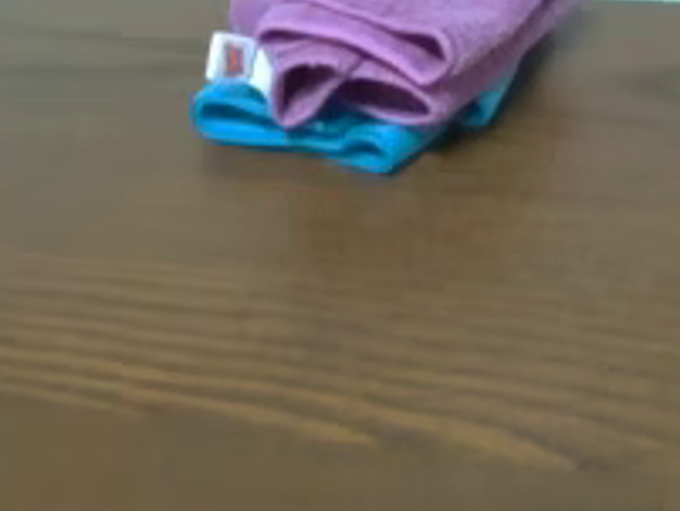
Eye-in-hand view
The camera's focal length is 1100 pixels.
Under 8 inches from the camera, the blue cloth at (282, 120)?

no

